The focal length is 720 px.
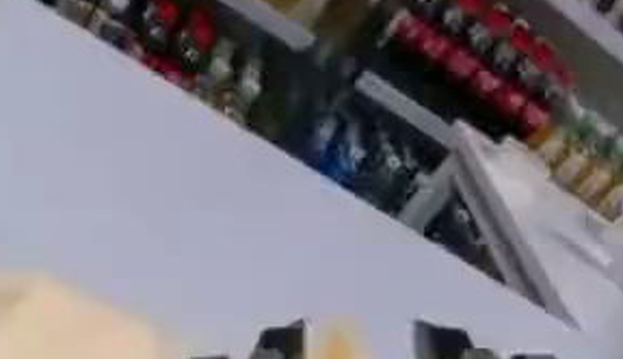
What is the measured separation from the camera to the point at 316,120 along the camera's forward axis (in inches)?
52.81

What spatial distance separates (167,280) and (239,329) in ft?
0.157

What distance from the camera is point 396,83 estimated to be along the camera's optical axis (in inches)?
57.17

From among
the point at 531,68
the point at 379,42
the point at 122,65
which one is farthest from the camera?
the point at 531,68

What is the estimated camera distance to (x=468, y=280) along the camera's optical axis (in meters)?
0.680

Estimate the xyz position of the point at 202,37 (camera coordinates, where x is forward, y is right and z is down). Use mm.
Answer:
(1364, -208, -271)

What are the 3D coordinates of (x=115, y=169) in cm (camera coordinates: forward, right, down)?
(44.4, -12.1, -0.6)

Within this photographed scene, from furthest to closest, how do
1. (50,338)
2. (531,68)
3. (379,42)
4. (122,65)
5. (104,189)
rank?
1. (531,68)
2. (379,42)
3. (122,65)
4. (104,189)
5. (50,338)

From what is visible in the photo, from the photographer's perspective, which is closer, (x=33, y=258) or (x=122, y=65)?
(x=33, y=258)

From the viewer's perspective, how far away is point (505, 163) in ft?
3.956

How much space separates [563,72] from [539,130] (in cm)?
13.4

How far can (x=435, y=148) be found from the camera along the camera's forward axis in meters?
1.662

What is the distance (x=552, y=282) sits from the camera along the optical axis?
0.876 m

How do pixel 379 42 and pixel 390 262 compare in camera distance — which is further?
pixel 379 42

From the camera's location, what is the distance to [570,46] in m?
1.782

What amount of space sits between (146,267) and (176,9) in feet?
3.578

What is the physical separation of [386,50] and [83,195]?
1.116 metres

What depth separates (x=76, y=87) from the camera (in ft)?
1.625

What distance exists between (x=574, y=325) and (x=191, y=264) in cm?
55.1

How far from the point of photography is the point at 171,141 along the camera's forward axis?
52.1 cm

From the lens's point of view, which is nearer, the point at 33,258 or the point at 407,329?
the point at 33,258

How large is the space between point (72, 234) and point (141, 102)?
0.190 meters

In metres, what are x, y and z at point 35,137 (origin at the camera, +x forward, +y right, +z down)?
(0.417, -0.160, -0.025)
